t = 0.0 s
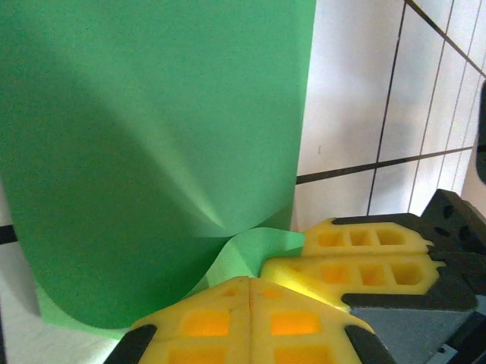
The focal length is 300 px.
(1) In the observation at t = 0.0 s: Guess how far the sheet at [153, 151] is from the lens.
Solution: around 8.2 cm
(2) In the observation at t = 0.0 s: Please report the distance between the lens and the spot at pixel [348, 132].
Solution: around 16.1 cm
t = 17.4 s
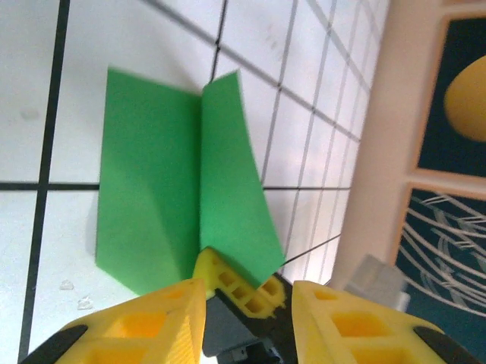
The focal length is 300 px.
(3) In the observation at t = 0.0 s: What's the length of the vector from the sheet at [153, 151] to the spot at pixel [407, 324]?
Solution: around 9.5 cm
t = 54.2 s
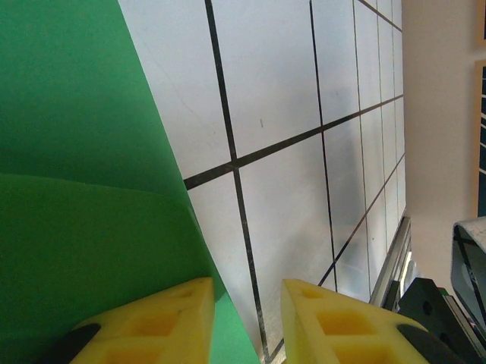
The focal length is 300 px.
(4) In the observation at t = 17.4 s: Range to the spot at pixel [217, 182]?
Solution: around 18.0 cm
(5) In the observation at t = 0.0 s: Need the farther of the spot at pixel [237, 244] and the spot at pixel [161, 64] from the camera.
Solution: the spot at pixel [237, 244]
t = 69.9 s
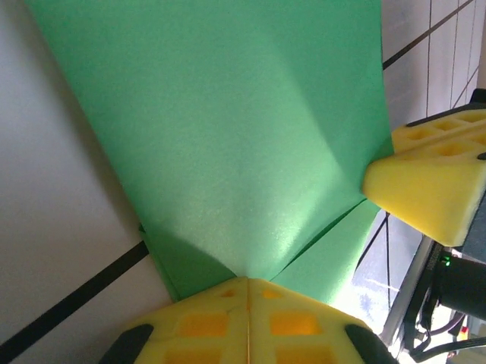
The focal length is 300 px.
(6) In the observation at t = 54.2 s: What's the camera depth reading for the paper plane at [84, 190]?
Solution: around 6.6 cm
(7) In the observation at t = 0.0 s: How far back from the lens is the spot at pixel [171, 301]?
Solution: around 9.7 cm
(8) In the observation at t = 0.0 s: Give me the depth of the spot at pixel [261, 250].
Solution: around 12.1 cm
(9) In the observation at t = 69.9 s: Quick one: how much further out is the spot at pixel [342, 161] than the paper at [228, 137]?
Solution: around 4.3 cm
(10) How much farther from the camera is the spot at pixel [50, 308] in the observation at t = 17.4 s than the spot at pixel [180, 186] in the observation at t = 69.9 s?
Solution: 7.1 cm
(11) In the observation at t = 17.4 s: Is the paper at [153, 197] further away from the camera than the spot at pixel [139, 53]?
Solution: yes
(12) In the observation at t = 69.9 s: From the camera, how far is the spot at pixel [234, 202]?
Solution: around 8.5 cm
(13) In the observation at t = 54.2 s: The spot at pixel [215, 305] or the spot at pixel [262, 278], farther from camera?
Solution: the spot at pixel [262, 278]
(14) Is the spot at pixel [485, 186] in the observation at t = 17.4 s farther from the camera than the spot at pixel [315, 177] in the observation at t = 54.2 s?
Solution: yes
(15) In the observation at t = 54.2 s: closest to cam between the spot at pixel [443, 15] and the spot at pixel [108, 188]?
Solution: the spot at pixel [108, 188]
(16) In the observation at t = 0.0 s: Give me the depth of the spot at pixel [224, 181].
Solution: around 10.3 cm
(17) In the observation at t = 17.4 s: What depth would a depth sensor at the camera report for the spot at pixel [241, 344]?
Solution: around 17.4 cm
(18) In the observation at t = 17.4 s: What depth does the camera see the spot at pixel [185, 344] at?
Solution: around 6.7 cm
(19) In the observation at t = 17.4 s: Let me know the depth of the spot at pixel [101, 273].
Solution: around 16.3 cm
